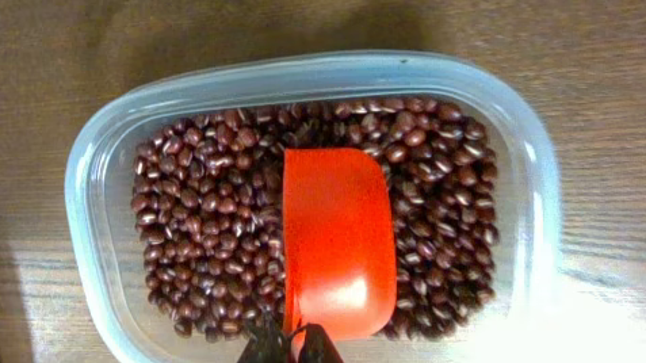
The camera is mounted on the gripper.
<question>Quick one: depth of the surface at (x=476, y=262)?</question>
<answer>About 6.4 in.</answer>
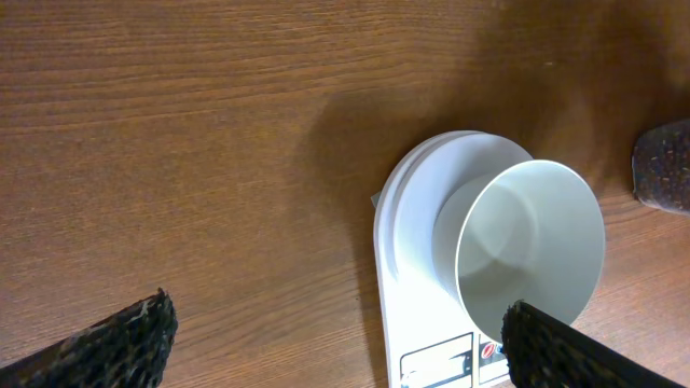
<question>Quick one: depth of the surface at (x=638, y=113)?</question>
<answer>About 14.1 in.</answer>
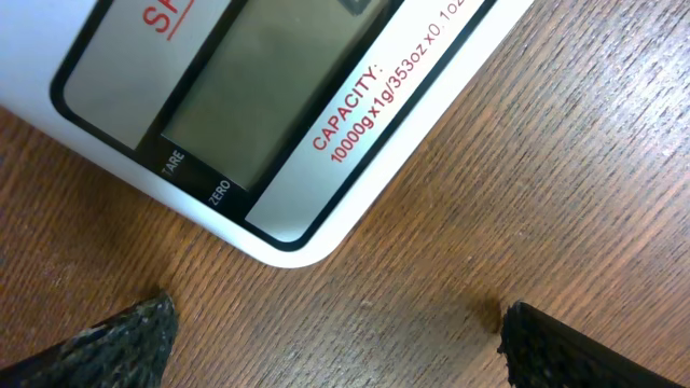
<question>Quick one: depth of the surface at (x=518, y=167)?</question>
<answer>About 3.6 in.</answer>
